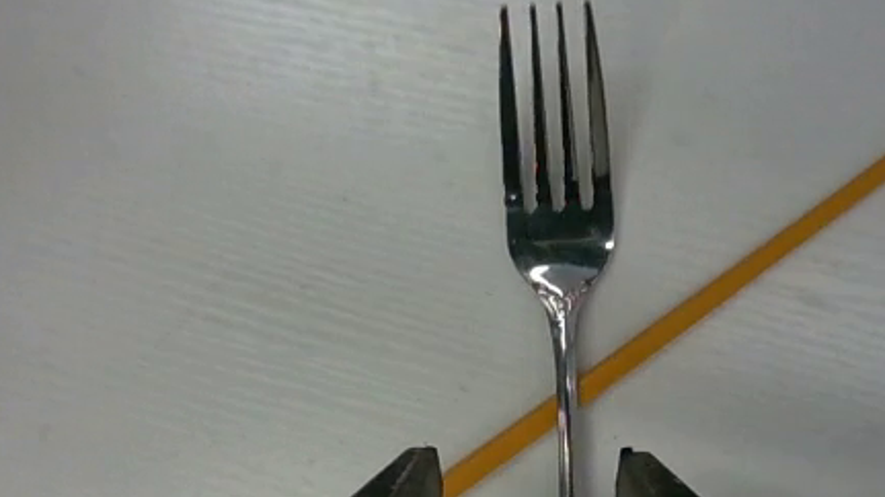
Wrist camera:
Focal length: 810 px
**How far does the hand have to reach forward to get level with the yellow-orange chopstick at pixel (x=516, y=438) in centimeters? Number only.**
3.8

**Estimate the camera's range to the fork. (in centimeters) Number only.**
19.8

